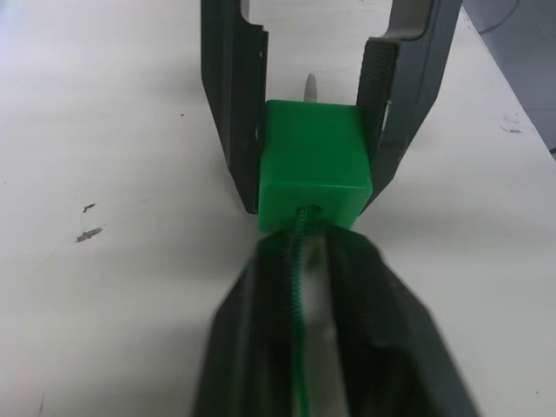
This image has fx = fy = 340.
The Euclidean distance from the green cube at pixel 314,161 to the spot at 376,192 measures 2.2 centimeters.
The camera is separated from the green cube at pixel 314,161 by 8.5 centimeters.
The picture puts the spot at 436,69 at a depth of 7.6 centimeters.
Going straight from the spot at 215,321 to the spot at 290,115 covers 5.4 centimeters.
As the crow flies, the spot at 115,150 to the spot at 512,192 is 14.1 centimeters.
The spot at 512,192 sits 12.0 centimeters from the camera.
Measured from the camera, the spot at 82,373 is 8.6 centimeters away.
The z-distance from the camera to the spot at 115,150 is 12.1 centimeters.
